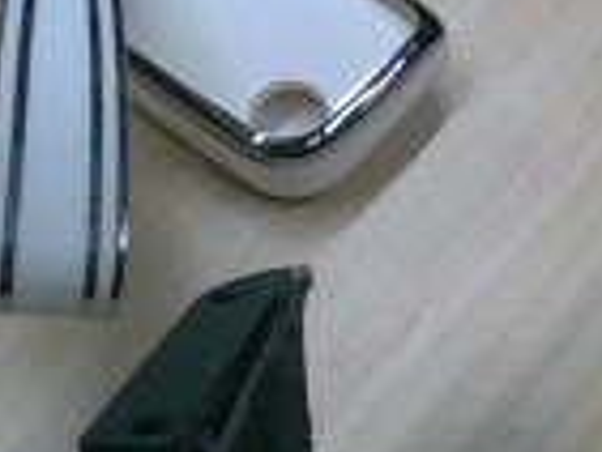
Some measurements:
The distance from the camera to the white key fob seen at 245,27 is sixteen centimetres.
Of point 403,219 and the striped strap seen at 44,74, the one with the larger depth is point 403,219.
The depth of point 557,36 is seventeen centimetres.
Point 207,95 lies at roughly fifteen centimetres from the camera.
The additional distance from the camera to point 305,74, beyond point 74,104, is two centimetres.
From the lens, point 501,300 is about fourteen centimetres away.
Going straight from point 501,300 to the white key fob seen at 245,27 covers six centimetres.
